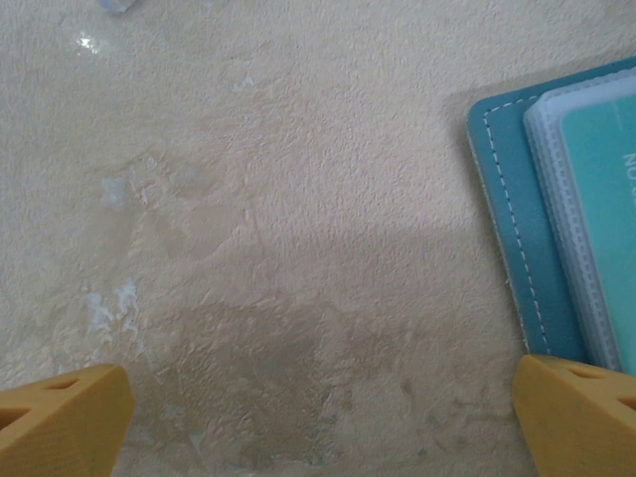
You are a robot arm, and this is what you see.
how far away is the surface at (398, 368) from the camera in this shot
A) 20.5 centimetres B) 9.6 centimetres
B
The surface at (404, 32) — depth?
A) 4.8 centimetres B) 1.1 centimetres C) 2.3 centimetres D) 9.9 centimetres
D
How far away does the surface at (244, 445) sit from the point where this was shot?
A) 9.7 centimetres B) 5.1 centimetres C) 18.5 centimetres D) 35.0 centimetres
A
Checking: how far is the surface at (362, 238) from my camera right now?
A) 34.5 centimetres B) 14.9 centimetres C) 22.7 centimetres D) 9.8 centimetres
D
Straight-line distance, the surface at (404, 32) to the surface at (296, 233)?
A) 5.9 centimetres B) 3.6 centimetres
A
